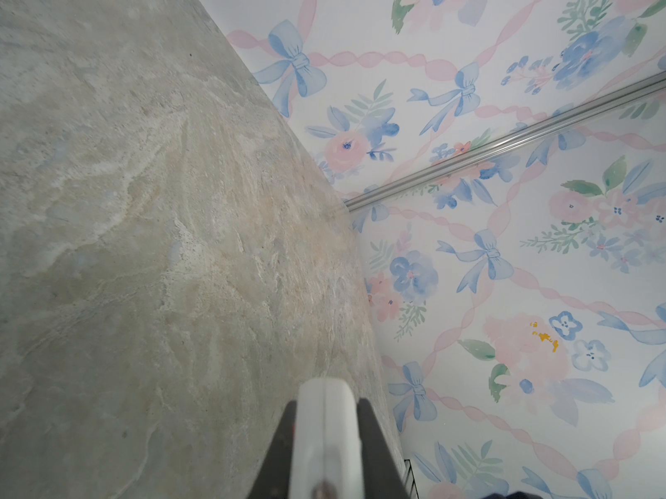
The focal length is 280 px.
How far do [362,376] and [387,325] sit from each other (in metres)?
0.30

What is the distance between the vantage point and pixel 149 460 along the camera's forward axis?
158 mm

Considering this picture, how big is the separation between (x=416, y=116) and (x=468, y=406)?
27.68 inches

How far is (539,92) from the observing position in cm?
73.0

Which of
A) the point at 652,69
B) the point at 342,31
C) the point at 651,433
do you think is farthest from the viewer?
the point at 652,69

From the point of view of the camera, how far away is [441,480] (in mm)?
700

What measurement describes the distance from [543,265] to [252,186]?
0.77 metres

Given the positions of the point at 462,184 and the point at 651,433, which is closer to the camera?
the point at 651,433

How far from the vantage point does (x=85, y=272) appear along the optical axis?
156mm

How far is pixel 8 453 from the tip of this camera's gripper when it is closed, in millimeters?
135

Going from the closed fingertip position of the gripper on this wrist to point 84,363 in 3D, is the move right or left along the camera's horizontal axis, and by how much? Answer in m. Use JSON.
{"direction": "left", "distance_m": 0.129}

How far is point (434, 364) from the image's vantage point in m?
0.77

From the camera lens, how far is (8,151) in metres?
0.14

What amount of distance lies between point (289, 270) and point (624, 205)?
86.5cm

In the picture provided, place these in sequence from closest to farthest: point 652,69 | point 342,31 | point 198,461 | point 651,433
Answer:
point 198,461 → point 342,31 → point 651,433 → point 652,69

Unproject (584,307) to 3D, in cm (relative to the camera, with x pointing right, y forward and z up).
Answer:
(60.8, 69.1, -13.1)

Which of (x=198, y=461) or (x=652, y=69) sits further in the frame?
(x=652, y=69)

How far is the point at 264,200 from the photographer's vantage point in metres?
0.39

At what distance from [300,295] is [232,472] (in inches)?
8.93

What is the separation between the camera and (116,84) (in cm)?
21.4

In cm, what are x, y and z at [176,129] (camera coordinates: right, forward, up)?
(-14.9, 26.3, 10.7)

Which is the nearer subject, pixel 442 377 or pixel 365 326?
pixel 365 326

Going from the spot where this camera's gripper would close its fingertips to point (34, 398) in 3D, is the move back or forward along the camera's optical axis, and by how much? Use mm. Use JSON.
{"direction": "forward", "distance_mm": 29}

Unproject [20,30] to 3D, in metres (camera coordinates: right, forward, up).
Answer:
(-0.184, 0.162, 0.121)

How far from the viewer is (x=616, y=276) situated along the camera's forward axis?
68.6 centimetres

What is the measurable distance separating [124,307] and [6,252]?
2.35 inches

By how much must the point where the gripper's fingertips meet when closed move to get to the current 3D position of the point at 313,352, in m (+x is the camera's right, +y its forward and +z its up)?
(-0.025, 0.303, -0.085)
